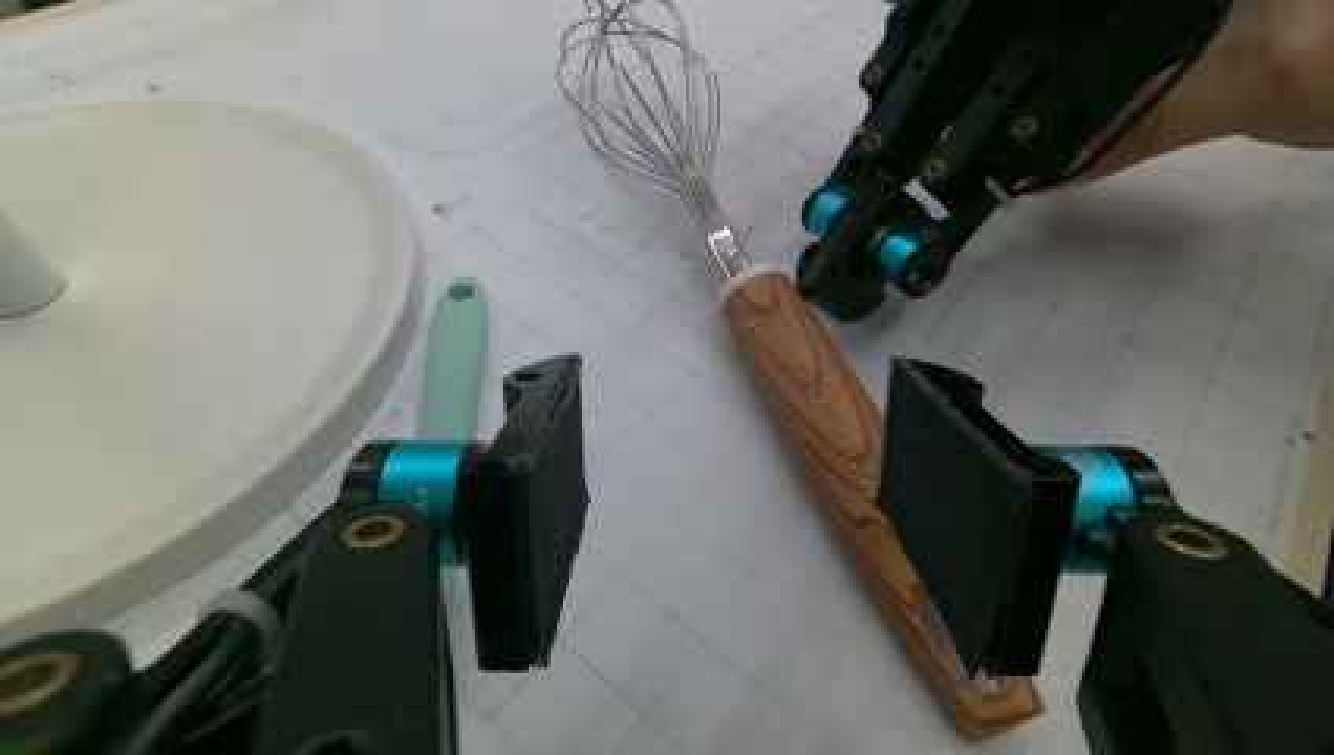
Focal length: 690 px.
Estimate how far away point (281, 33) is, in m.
0.32
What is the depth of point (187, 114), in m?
0.25
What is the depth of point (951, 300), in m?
0.22
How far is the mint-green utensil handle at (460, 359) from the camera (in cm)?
19.5
